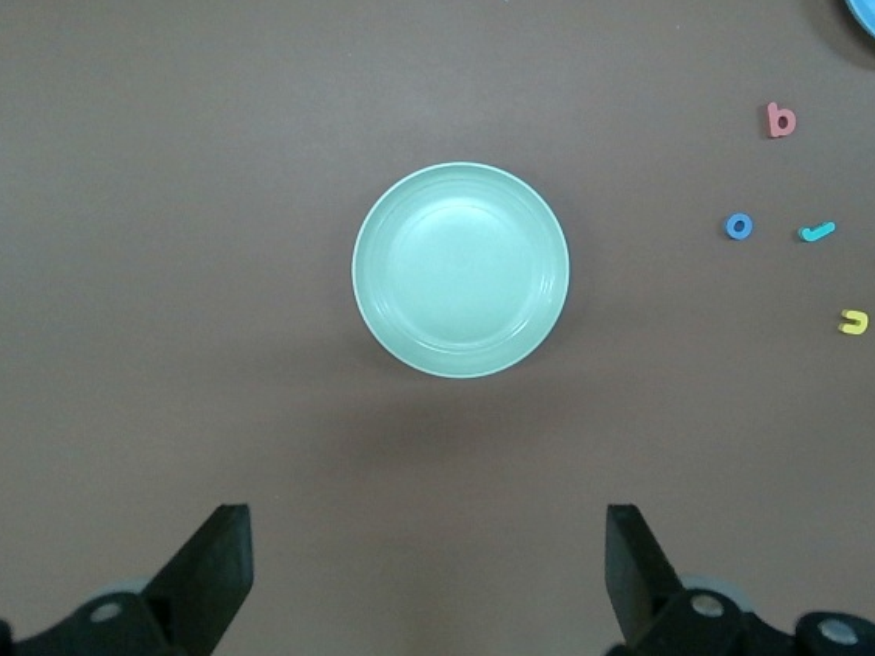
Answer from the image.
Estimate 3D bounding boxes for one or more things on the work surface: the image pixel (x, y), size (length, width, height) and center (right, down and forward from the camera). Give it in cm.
1. mint green plate: [459, 269], [19.2, 19.2, 2.1], [2.2, -5.3, 56.0] cm

